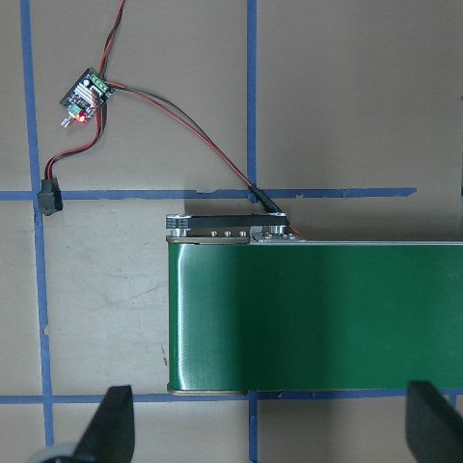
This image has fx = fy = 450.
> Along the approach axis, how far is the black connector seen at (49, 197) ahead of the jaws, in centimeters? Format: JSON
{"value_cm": 32.7}
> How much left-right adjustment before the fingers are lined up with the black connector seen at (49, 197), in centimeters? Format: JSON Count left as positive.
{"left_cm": 21.0}
